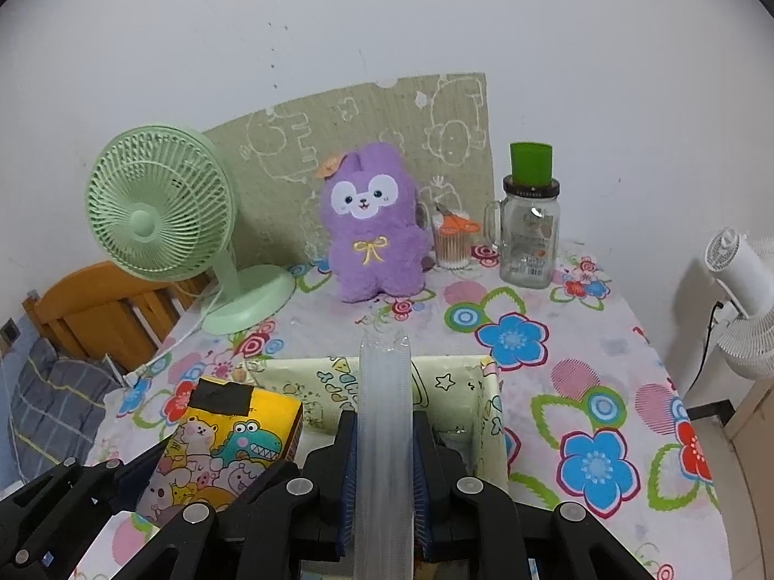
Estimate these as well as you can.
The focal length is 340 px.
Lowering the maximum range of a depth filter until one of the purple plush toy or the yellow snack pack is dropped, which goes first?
the purple plush toy
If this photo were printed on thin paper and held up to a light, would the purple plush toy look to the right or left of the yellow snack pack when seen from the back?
left
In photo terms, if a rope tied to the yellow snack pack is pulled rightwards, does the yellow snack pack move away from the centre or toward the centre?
toward the centre
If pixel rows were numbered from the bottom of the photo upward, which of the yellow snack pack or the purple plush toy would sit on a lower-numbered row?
the yellow snack pack
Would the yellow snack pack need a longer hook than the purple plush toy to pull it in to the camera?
no
